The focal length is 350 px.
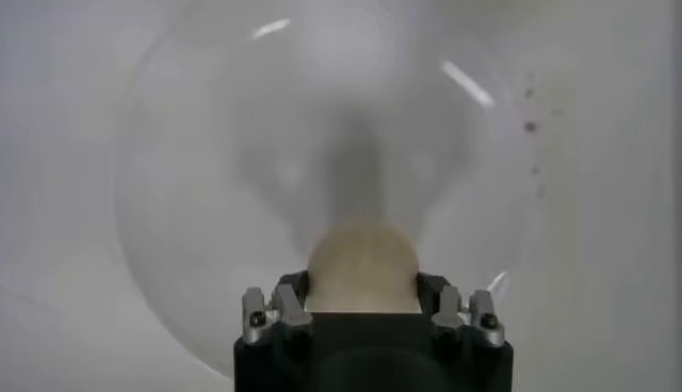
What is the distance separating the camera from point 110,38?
259 mm

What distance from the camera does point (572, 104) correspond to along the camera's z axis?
30.9 cm

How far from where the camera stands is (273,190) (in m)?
0.272

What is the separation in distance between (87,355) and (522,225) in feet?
1.185

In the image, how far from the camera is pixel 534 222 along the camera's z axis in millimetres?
303

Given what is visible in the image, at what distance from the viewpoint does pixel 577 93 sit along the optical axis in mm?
309

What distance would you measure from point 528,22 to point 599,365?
316 millimetres

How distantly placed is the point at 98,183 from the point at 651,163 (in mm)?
474

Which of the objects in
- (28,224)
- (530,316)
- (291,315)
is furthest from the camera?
(530,316)

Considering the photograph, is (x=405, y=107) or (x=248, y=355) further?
(x=405, y=107)

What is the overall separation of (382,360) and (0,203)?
296 mm

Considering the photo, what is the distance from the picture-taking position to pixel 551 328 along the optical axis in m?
0.309

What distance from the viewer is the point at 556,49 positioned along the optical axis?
0.306 m

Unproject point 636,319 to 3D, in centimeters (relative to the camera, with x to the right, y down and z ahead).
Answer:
(27.1, 11.3, 32.1)

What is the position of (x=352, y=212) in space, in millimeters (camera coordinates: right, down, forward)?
(6, 12, 282)

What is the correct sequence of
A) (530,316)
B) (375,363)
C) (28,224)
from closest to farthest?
(375,363) < (28,224) < (530,316)

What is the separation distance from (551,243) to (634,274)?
0.092 metres

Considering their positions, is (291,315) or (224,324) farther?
(224,324)

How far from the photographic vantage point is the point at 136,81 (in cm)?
26.1

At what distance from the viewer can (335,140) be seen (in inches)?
10.99

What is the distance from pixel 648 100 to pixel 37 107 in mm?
510

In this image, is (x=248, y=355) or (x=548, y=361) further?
(x=548, y=361)

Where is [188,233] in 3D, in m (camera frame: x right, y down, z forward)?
(-0.119, 0.027, 0.264)
